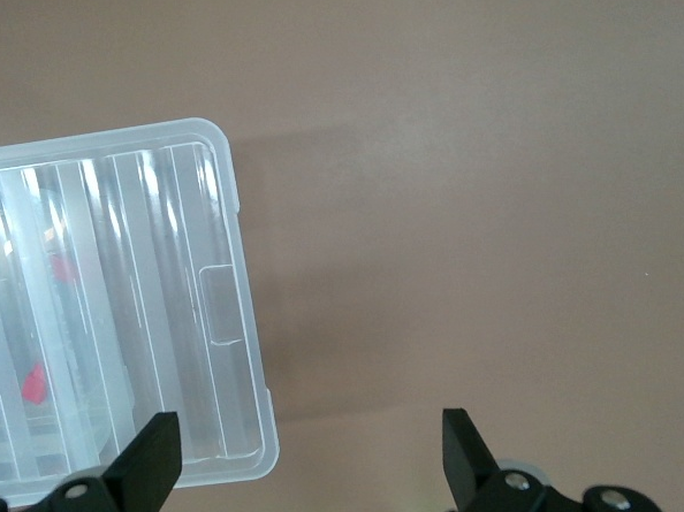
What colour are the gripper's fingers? The gripper's fingers are black.
dist pixel [386, 311] to the lid located at [120, 311]? They're about 14.6 inches apart.
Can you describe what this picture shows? A clear plastic compartment box lies on a plain brownish surface, with two dark gripper fingers at the bottom of the view.
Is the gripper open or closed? open
I want to know how far the lid located at [120, 311] is from the camera. 24.1 inches or so.
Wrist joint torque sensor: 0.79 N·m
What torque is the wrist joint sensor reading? The wrist joint torque sensor reads 0.79 N·m.
